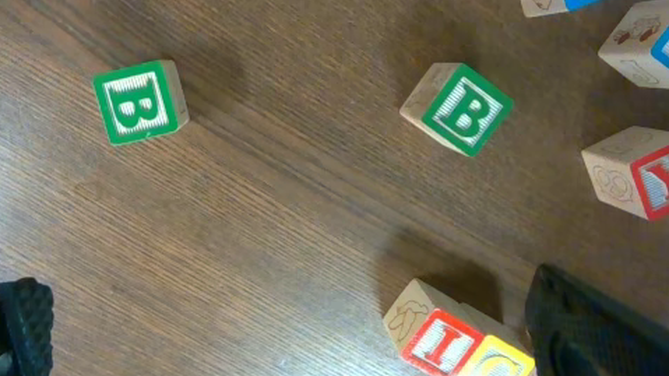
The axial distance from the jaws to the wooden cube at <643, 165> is 4.1 inches.
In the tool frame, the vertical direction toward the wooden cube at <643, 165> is down.
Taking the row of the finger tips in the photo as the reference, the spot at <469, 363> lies below it.
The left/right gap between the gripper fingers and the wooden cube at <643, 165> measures 6.5 inches to the right.
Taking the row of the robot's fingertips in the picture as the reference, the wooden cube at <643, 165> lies above it.
